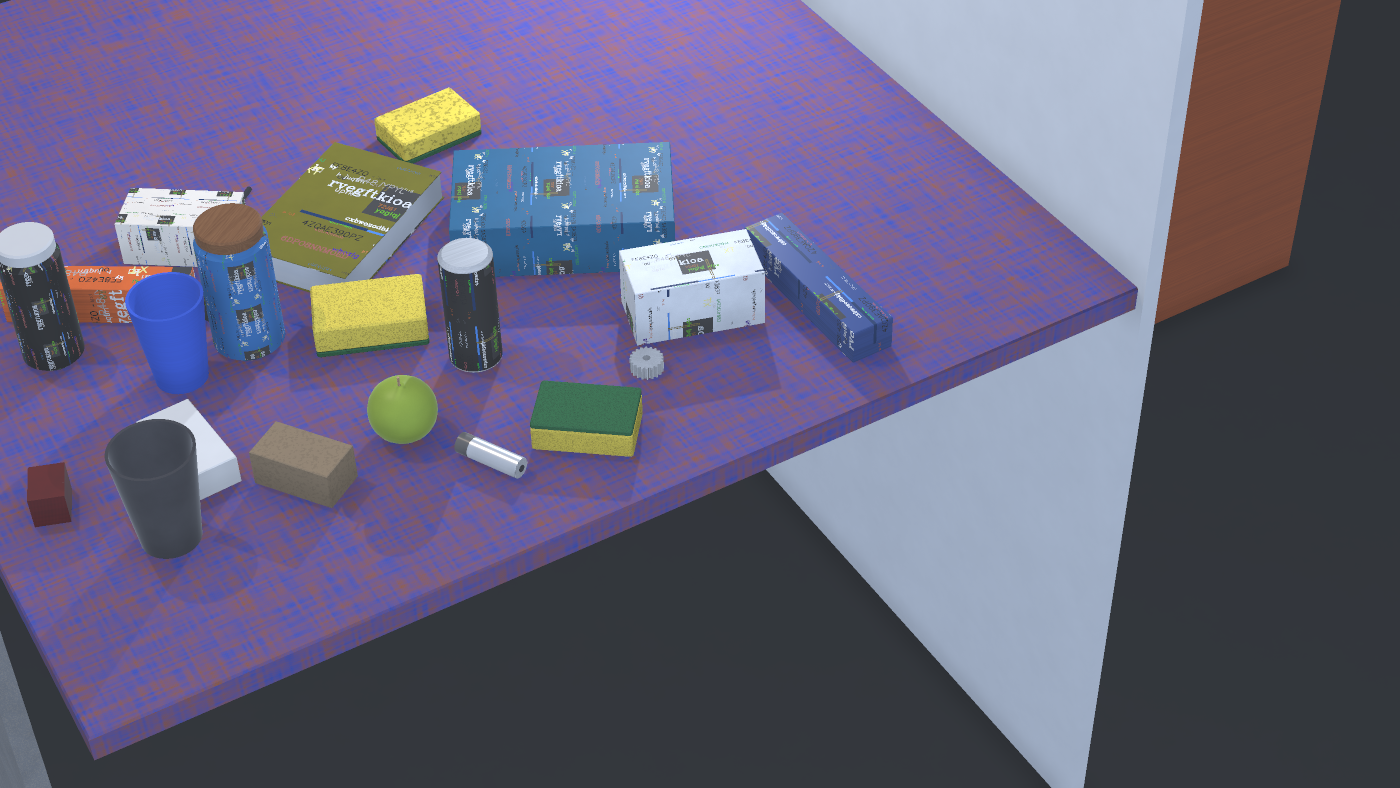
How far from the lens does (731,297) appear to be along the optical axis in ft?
7.514

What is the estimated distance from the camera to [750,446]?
2.191 meters

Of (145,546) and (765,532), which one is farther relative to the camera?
(765,532)

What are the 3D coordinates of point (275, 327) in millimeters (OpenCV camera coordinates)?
(-421, -66, 2284)

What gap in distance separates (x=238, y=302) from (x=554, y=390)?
1.057 feet

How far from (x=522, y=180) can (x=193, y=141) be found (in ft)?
1.381

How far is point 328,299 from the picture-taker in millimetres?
2308

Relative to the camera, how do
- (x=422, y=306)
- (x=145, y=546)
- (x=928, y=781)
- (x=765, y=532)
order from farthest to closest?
(x=765, y=532) > (x=928, y=781) > (x=422, y=306) > (x=145, y=546)

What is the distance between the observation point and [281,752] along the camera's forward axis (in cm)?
300.5

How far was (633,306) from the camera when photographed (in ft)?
7.477

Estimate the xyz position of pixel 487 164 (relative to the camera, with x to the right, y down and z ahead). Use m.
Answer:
(-0.224, -0.242, 2.423)

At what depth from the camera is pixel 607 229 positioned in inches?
92.51

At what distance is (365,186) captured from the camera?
244.7cm

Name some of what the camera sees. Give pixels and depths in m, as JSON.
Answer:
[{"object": "battery", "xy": [490, 455], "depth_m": 2.161}, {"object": "box", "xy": [563, 204], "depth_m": 2.370}]

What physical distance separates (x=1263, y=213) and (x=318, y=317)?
5.956 ft

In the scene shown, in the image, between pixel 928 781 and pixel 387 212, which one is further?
pixel 928 781

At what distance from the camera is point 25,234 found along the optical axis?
7.258 feet

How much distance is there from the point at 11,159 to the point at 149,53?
0.237 m
